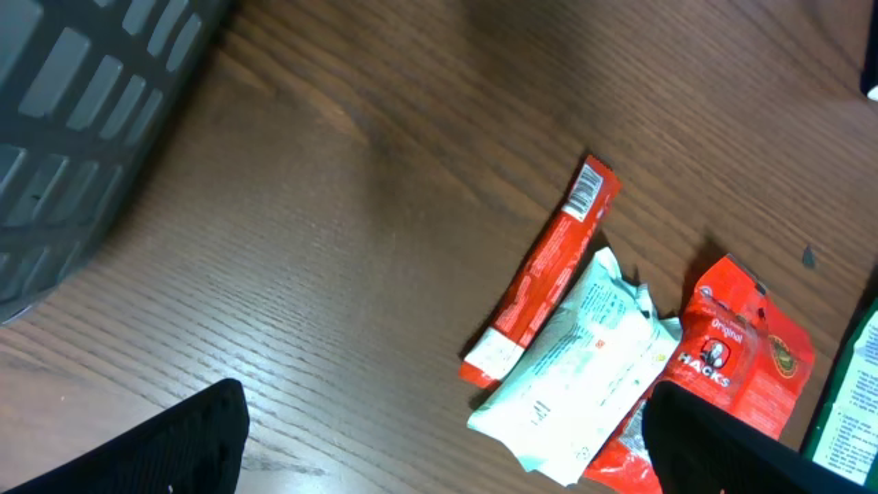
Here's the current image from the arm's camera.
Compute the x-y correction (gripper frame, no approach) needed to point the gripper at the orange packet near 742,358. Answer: Right: 184 mm; down: 108 mm.
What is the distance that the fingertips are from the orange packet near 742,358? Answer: 257 mm.
